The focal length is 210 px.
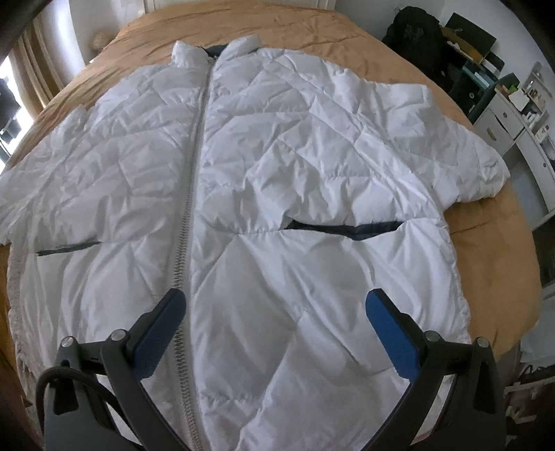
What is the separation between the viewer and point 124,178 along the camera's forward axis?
19.1 cm

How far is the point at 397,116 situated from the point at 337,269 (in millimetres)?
281

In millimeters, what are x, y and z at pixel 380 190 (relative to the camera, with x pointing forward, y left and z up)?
(197, -108, 40)

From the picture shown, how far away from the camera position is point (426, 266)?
0.152 metres

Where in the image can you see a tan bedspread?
(486, 250)

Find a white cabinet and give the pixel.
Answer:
[513,132]

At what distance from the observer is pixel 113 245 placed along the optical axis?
150 millimetres

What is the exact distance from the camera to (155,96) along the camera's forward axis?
0.875ft

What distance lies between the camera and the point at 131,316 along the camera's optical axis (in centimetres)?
12.0

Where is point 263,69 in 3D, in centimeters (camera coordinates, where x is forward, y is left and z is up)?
(29.8, 2.1, 28.4)

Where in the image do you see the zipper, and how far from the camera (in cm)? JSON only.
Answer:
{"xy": [189, 207], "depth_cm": 19.4}

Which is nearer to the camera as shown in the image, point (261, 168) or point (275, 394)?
point (275, 394)

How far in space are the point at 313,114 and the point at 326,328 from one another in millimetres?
263

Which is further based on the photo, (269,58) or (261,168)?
(269,58)

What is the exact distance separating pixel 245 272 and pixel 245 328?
4.4cm

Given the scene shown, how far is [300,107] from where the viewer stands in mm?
267

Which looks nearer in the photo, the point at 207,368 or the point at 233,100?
the point at 207,368

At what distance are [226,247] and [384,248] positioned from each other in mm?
139

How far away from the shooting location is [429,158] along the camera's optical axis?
0.259 metres

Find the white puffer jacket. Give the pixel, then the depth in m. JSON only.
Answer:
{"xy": [277, 156], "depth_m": 0.221}

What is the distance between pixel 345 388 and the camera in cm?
12.0
